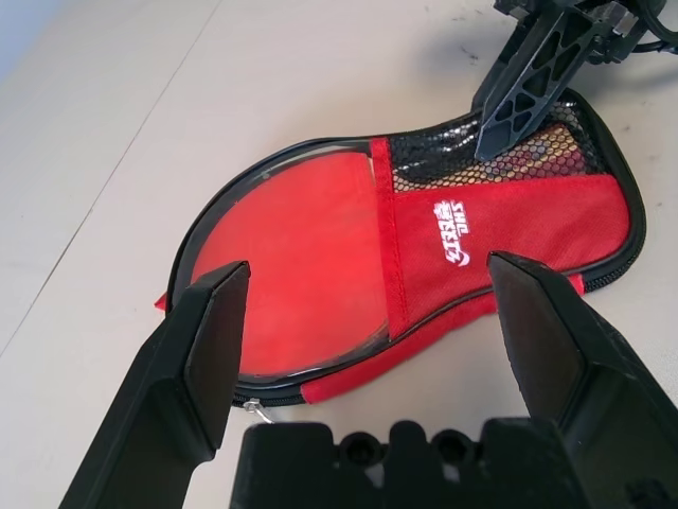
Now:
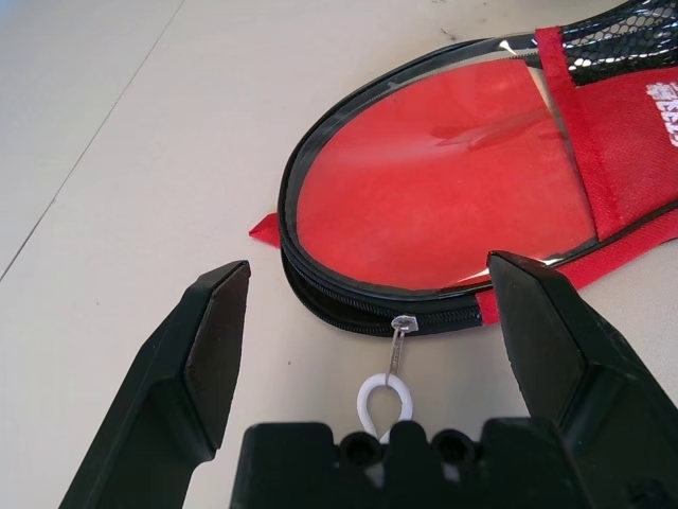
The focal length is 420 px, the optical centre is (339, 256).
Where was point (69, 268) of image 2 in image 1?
[103, 280]
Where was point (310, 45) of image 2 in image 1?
[331, 63]
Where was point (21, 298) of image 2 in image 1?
[60, 307]
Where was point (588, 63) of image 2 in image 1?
moved
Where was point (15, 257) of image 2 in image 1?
[53, 267]
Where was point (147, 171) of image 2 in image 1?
[175, 186]
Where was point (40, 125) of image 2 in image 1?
[74, 140]
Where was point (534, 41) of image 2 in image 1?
moved
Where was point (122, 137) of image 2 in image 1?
[151, 152]
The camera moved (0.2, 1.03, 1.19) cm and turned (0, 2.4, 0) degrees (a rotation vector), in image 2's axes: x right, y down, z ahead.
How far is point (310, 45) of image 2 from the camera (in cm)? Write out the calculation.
In image 1: (331, 63)
Lens distortion: small
Corrected for the turn = (331, 63) rotated by (0, -2.4, 0) degrees = (313, 63)
Disparity in y = 63 - 45 = 18 px
Pixels from centre = 63 - 256 = -193 px
Depth = (focal length * move down - pixels from centre * move ahead) / disparity = (420 * 1.03 - (-193) * 1.19) / 18 = (432.6 - (-229.67)) / 18 = 662.27 / 18 = 36.8 cm
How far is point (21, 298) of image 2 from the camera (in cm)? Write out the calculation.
In image 1: (60, 307)
Lens distortion: small
Corrected for the turn = (60, 307) rotated by (0, -2.4, 0) degrees = (34, 309)
Disparity in x = 34 - 21 = 13 px
Pixels from centre = 34 - 339 = -305 px
Depth = (focal length * move right - pixels from centre * move ahead) / disparity = (420 * 0.2 - (-305) * 1.19) / 13 = (84 - (-362.95)) / 13 = 446.95 / 13 = 34.4 cm
